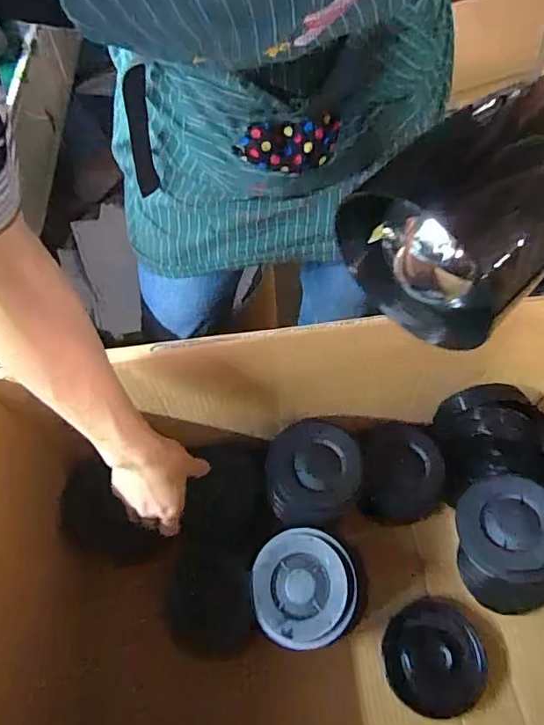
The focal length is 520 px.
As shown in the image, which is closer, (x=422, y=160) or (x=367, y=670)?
(x=422, y=160)

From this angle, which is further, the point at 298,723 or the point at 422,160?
the point at 298,723

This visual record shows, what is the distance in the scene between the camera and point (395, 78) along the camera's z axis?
1.476ft

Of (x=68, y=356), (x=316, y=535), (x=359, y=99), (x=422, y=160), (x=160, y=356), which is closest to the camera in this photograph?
(x=422, y=160)

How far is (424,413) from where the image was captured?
70.1cm

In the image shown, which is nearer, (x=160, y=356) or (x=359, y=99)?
(x=359, y=99)

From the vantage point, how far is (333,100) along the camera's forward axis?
44.5 centimetres

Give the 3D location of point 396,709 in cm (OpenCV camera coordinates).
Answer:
(15.7, 43.5, 65.0)

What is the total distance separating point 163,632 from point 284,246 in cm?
49.9

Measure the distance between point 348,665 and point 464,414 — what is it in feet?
1.181

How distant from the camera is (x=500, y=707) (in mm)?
641

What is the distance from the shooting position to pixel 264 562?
0.614 meters

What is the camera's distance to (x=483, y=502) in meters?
0.624

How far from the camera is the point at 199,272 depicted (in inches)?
24.50

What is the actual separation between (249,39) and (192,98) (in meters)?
0.163

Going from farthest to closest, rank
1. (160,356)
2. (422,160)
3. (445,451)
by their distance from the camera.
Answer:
1. (445,451)
2. (160,356)
3. (422,160)

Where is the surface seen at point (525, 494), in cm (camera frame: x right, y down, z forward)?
(30.3, 15.6, 60.9)

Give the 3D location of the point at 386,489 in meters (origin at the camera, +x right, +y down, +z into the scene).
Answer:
(0.161, 0.179, 0.727)

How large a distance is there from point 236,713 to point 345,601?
8.44 inches

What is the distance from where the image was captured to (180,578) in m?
0.701

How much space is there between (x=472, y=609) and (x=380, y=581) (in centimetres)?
12.7

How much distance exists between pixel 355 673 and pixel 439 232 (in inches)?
22.99

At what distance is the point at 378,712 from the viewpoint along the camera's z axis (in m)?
0.654
